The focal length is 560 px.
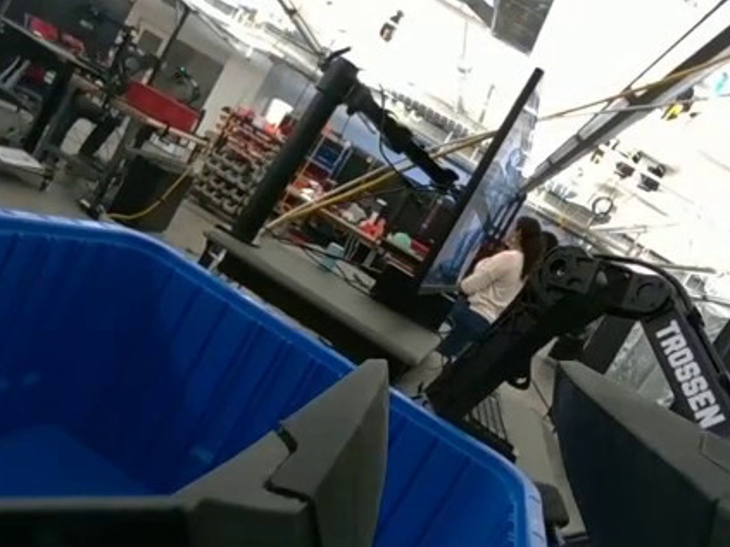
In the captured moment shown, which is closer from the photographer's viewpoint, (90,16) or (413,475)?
(413,475)

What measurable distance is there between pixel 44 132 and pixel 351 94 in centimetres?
377.9

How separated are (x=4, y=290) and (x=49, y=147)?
4298 millimetres

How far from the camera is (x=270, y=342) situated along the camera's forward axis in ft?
1.664

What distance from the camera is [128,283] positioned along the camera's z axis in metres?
0.530

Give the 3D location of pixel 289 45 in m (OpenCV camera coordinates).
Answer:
(-0.673, -2.066, 5.202)

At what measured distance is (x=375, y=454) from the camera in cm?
8.8

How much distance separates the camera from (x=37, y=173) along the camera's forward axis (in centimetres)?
393.6

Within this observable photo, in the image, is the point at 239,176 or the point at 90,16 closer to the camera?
the point at 90,16

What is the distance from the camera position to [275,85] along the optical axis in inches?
208.82

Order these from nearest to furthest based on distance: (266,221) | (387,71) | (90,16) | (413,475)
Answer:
(413,475) < (266,221) < (90,16) < (387,71)

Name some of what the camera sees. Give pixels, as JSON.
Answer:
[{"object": "person", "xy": [496, 282]}]

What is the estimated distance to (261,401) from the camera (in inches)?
19.89

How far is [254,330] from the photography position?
20.13 inches

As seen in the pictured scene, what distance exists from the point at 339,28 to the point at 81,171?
2392 mm

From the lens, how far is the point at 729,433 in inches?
15.58

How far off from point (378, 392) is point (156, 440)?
0.500m

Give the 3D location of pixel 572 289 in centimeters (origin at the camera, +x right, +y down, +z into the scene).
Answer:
(19.6, 1.5, 51.0)
